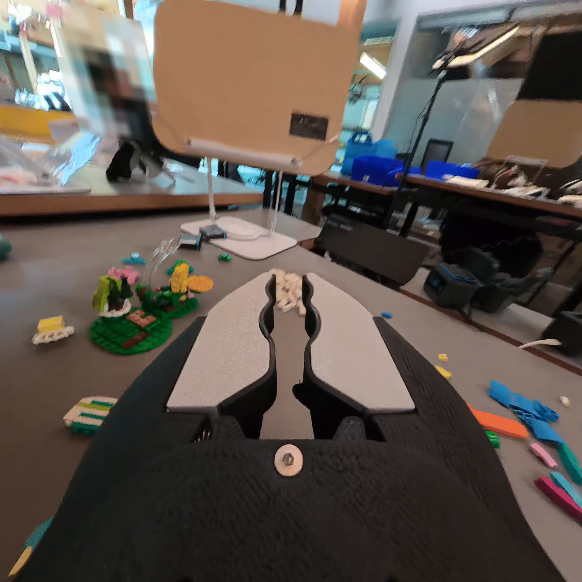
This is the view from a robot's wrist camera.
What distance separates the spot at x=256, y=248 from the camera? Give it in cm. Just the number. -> 49.5
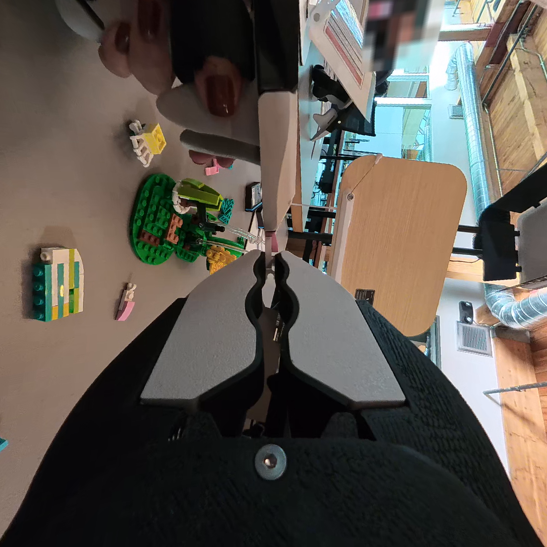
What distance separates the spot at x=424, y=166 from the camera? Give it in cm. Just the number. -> 49.5
